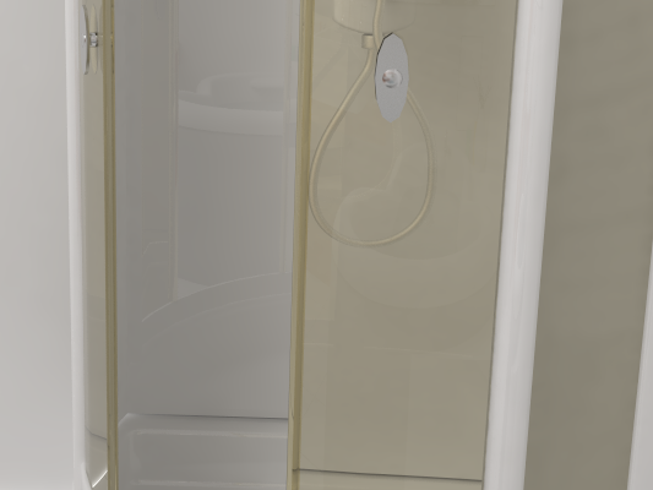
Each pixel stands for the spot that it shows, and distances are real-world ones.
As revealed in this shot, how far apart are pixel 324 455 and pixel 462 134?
480 millimetres

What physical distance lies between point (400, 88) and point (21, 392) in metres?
1.42

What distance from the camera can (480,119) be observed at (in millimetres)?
1358

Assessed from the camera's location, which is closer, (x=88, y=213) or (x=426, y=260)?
(x=426, y=260)

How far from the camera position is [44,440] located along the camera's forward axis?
8.01 feet

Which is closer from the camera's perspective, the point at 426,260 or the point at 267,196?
the point at 426,260

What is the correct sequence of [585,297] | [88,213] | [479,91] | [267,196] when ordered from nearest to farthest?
[479,91] < [585,297] < [88,213] < [267,196]

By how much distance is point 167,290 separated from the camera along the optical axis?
2.33 metres

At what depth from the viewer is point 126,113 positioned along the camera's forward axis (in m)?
2.21

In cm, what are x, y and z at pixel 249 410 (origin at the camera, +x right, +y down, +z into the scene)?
(-17, 36, 242)

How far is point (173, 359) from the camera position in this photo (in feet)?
7.79

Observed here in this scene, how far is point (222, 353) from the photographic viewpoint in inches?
93.4

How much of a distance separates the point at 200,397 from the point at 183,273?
0.94ft

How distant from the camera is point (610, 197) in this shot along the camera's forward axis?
1.40 metres

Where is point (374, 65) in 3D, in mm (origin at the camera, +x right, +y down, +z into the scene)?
(59, -222, 1344)

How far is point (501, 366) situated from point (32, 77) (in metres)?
1.24

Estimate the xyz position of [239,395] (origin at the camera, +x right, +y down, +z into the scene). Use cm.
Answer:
(-19, 33, 240)

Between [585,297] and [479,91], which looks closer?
[479,91]

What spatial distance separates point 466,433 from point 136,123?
41.9 inches

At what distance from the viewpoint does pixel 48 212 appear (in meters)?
2.29

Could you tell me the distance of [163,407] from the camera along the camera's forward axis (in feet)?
7.89

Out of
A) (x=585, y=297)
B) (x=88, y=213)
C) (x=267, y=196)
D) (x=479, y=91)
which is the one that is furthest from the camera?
(x=267, y=196)

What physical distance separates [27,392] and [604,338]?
1413mm
